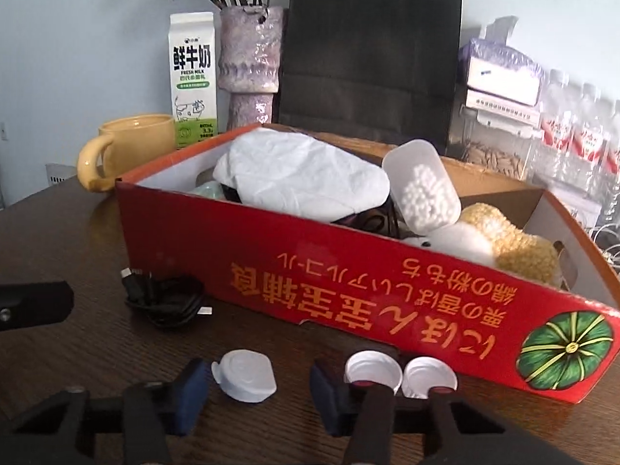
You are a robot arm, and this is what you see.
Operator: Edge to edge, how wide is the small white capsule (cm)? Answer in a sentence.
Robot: To grasp the small white capsule, the gripper must open about 2.7 cm.
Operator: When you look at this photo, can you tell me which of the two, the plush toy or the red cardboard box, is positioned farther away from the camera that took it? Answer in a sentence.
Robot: Of the plush toy and the red cardboard box, the one farther from the camera is the plush toy.
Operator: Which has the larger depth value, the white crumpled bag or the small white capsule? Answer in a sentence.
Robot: Checking the white crumpled bag against the small white capsule, the farther from the camera turns out to be the white crumpled bag.
